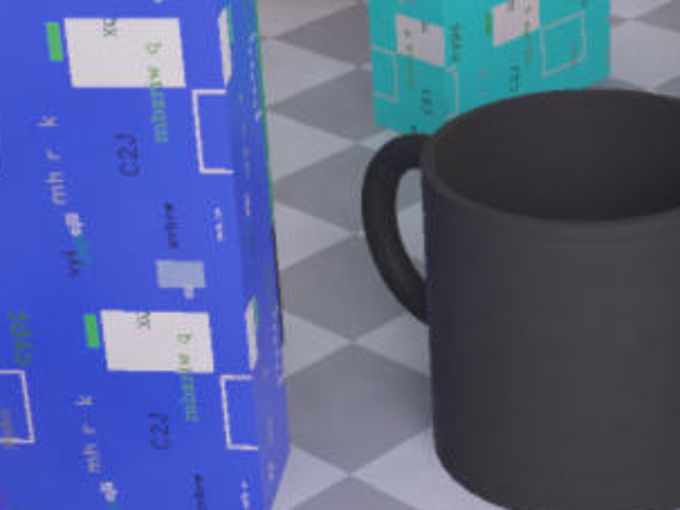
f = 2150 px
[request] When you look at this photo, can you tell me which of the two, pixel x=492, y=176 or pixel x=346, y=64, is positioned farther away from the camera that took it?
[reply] pixel x=346, y=64
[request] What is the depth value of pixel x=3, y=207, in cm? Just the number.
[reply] 51.6
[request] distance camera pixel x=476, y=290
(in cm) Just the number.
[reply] 52.6
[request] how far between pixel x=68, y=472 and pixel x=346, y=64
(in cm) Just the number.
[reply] 31.6
